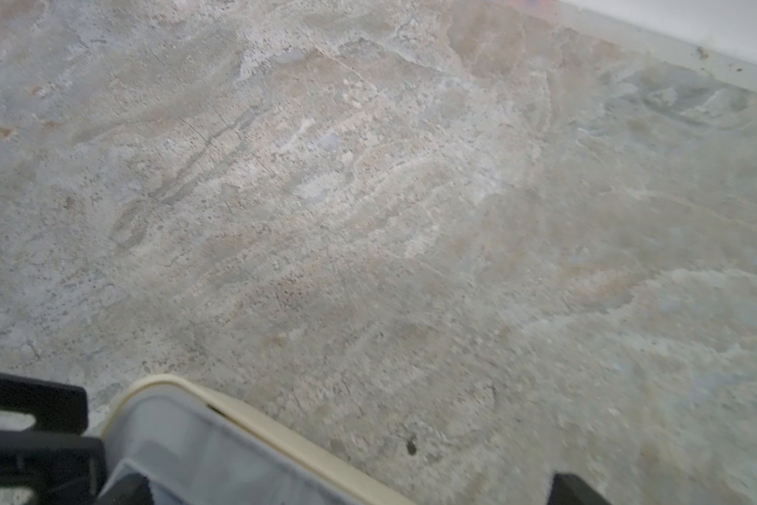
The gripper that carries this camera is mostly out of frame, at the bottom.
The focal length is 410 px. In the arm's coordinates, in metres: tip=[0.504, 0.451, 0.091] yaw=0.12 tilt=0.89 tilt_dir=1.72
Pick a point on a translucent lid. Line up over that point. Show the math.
Translucent lid: pixel (305, 504)
Where the gripper would land: (363, 494)
Error right in the image: about -0.014 m
Error up in the image: about -0.002 m
Image right, in the arm's axes = (cos(yaw), sin(yaw)) = (cos(0.12), sin(0.12)) = (0.993, 0.120)
Image up, in the arm's axes = (-sin(yaw), cos(yaw)) = (-0.120, 0.993)
Move = error right * image right + error up * image up = -0.014 * (0.993, 0.120) + (-0.002) * (-0.120, 0.993) = (-0.014, -0.004) m
Target = tip + move = (0.504, 0.451) + (-0.014, -0.004) = (0.490, 0.447) m
Distance to move = sqrt((-0.014)^2 + (-0.004)^2) = 0.015 m
Already lined up (within 0.02 m)? 0.015 < 0.02, so yes
